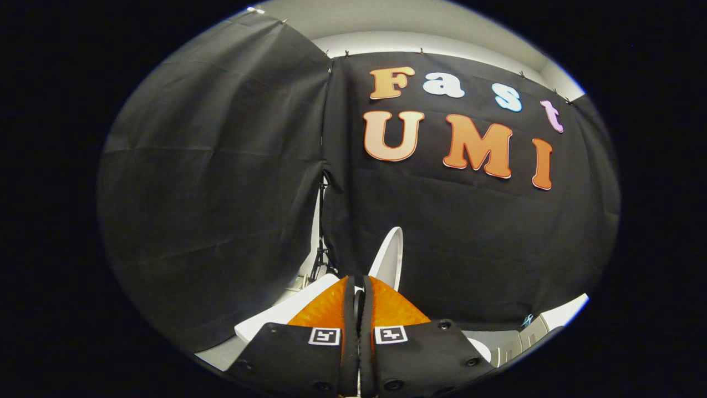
**Find the depth of the dark stand seen at (320,260). Give it in centimeters. Tell me briefly.**
The dark stand seen at (320,260) is at a depth of 127.1 centimeters.

**Compute the norm of the vector from the dark stand seen at (320,260) to pixel (228,174). Give it in centimeters. Tell me briefly.**
The 3D distance between the dark stand seen at (320,260) and pixel (228,174) comes to 96.5 centimeters.

**In the actual world, pixel (436,151) is how far from pixel (237,139) (centimeters)? Tell me briefly.**
The direct distance between pixel (436,151) and pixel (237,139) works out to 95.2 centimeters.

**Depth estimate for pixel (228,174), please. Give it in centimeters. Tell me briefly.**
Pixel (228,174) lies at roughly 58.1 centimeters from the camera.

**Which is farther from the spot the photo was taken from, pixel (480,293) or pixel (204,225)? Tell me briefly.**
Of the pair pixel (480,293) and pixel (204,225), the one farther out is pixel (480,293).

